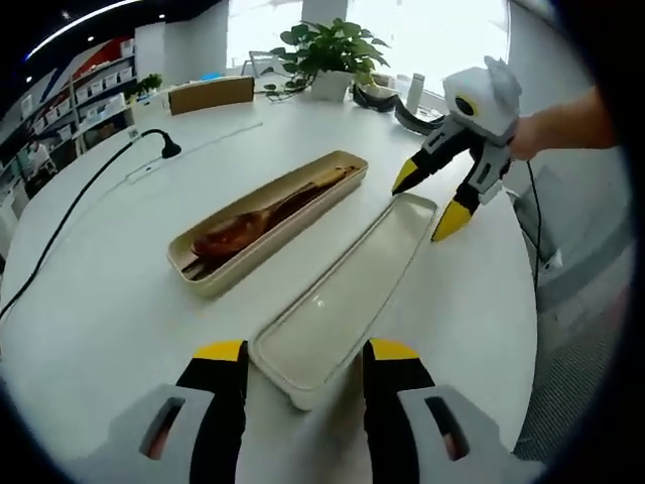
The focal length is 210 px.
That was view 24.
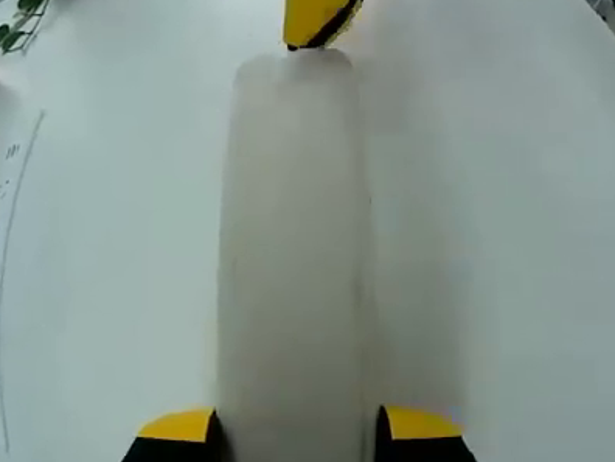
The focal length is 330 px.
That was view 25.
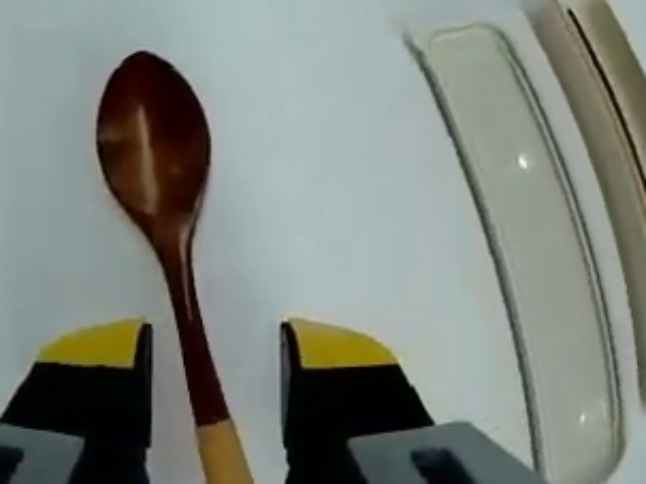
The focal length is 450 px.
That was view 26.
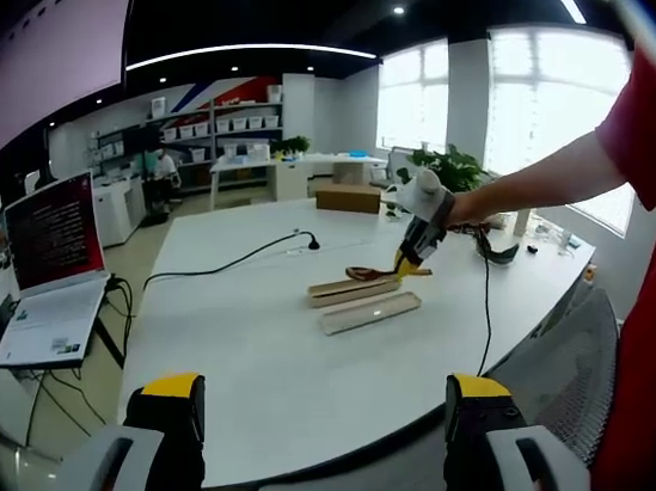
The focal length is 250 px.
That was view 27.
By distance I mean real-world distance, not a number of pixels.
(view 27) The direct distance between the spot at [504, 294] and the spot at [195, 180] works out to 6182 mm.
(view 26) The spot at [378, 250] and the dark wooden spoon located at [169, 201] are 77 mm apart.
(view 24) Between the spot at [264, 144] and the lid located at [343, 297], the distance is 278 mm.
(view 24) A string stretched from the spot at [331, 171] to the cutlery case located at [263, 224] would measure 108 mm.
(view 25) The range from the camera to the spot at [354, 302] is 104 mm.
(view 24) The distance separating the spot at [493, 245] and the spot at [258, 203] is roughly 294 mm.
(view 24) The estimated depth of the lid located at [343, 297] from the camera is 145 mm.
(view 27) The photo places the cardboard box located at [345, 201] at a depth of 1163 mm.
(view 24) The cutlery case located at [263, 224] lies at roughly 162 mm from the camera.
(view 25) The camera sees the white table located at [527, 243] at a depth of 128 mm.
